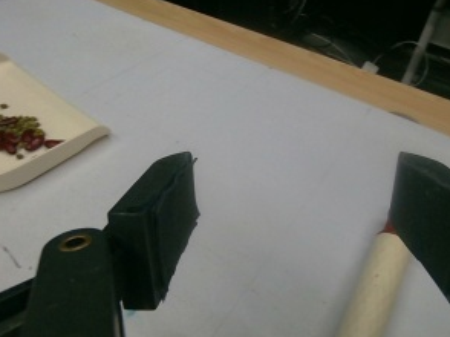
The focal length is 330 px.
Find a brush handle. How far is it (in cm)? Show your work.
Position in the image: (372, 288)
Opposite edges: (356, 288), (394, 304)
Size in pixels = √((394 − 356)² + (304 − 288)²) = 41 px
True size ≈ 2.3 cm
Depth = focal length × true size ÷ size in pixels = 330 × 2.3 ÷ 41 = 18.5 cm
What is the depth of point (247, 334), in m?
0.18
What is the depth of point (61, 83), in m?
0.33
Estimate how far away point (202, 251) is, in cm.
21.4
